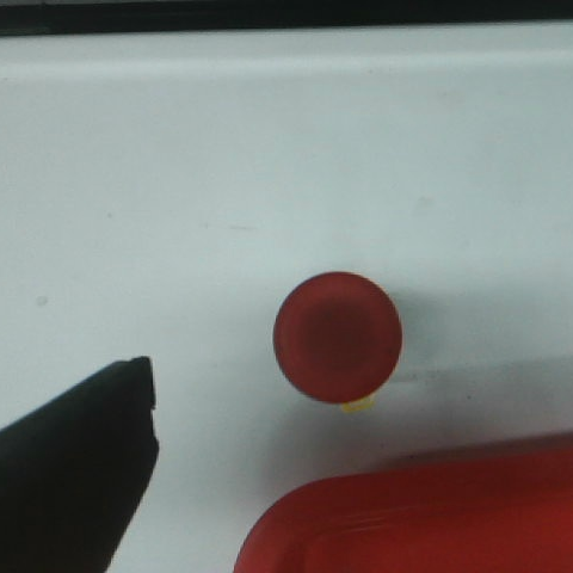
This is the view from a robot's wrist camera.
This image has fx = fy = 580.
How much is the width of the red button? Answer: ~3.8 cm
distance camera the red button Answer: ~17.6 cm
